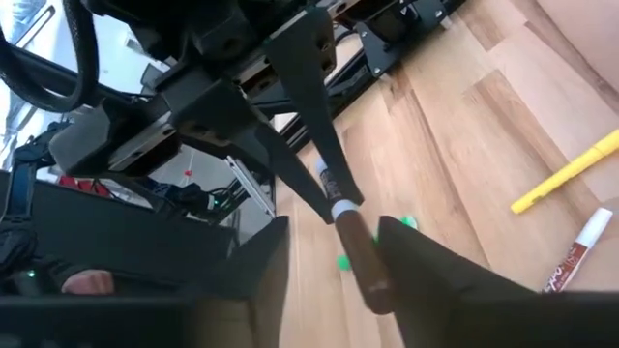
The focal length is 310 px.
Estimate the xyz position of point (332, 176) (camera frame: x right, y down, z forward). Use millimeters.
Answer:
(11, 0, 140)

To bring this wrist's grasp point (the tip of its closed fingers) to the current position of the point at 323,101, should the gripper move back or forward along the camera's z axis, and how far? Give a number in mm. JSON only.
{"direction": "forward", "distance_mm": 22}

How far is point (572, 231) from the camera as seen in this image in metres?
0.241

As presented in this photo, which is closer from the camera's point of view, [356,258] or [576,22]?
[356,258]

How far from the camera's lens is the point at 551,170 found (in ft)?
0.871

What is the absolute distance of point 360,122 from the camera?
0.502 meters

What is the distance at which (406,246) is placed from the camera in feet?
0.270

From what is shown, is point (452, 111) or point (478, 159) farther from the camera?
point (452, 111)

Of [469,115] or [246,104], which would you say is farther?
[469,115]

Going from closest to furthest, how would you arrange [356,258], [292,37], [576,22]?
[356,258]
[292,37]
[576,22]

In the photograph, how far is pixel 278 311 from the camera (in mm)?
84

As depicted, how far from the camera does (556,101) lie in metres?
0.281

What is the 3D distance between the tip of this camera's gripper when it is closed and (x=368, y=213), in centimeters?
31.9

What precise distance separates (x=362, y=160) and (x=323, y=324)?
0.763 ft

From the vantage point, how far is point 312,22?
0.395ft

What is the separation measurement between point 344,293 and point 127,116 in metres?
0.340

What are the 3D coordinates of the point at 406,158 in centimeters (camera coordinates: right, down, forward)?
(12.7, -2.3, 39.9)

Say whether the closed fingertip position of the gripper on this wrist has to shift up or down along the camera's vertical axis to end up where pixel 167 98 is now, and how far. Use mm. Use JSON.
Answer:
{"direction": "up", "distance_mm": 51}

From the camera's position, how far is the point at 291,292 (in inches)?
19.35

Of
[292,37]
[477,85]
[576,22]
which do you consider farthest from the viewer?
[477,85]

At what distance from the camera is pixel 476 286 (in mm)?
61

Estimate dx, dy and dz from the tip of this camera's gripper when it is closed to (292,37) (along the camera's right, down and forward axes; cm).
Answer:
(-1.6, -7.2, 1.2)

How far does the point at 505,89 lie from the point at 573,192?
0.129 metres

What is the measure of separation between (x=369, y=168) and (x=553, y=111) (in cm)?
21.8

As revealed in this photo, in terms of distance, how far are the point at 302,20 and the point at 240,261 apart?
0.306 ft

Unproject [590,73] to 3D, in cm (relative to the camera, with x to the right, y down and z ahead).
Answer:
(24.4, -8.8, 26.8)

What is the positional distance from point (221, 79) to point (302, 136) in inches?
19.05
